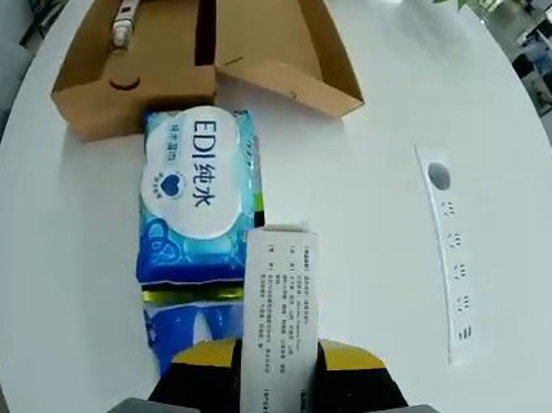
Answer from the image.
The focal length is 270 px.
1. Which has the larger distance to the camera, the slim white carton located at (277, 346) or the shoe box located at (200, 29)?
shoe box
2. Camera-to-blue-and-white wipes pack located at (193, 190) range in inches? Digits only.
7.2
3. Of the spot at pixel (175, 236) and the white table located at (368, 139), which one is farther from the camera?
white table located at (368, 139)
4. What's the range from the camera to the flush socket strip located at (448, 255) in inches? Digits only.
11.4
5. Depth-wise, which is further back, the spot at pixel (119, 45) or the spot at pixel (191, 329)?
spot at pixel (119, 45)
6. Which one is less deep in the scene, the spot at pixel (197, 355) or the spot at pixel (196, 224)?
spot at pixel (197, 355)
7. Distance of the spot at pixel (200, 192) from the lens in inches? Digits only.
7.3
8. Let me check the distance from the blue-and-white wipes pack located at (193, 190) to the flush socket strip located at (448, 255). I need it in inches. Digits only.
11.8
